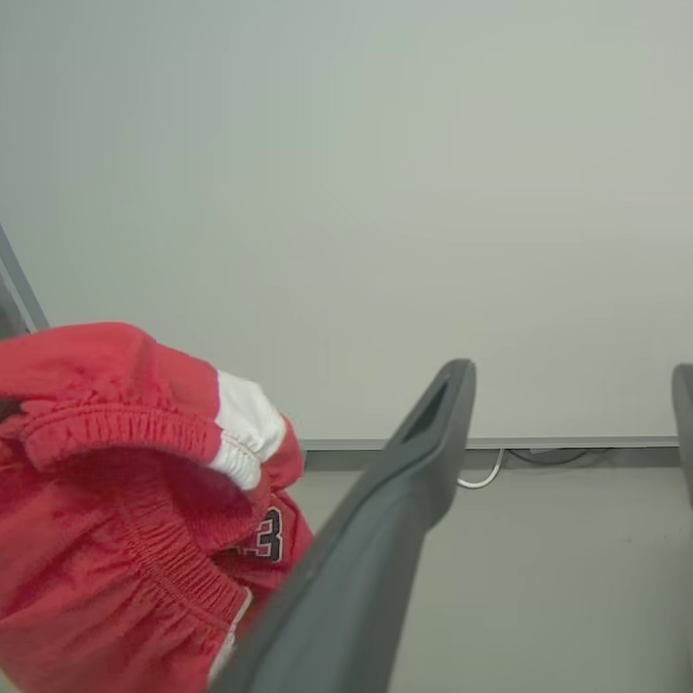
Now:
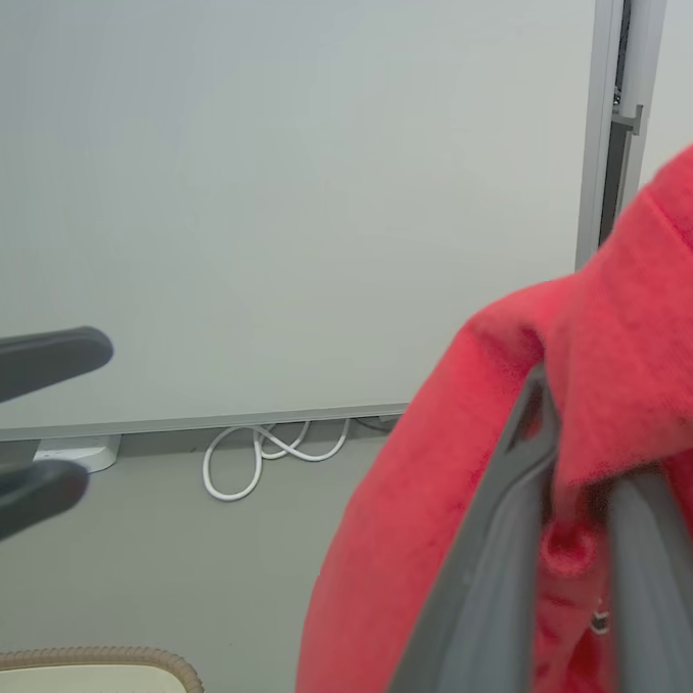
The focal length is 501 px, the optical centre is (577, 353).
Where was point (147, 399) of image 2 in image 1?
[334, 420]
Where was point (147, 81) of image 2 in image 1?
[360, 141]
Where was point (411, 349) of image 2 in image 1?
[567, 385]
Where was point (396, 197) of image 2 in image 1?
[565, 240]
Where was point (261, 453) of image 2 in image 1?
hidden
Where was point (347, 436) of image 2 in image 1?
[500, 466]
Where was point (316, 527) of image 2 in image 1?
[471, 555]
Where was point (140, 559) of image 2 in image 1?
hidden
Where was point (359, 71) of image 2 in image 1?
[540, 122]
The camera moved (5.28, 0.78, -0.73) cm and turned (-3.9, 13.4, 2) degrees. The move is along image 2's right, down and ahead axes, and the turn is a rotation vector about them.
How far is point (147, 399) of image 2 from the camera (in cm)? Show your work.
Same point in image 1: (334, 420)
Lens distortion: too large to triangulate
Depth ~ 65.4 cm
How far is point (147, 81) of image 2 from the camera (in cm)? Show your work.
Same point in image 1: (360, 141)
Lens distortion: too large to triangulate
Depth ~ 47.3 cm
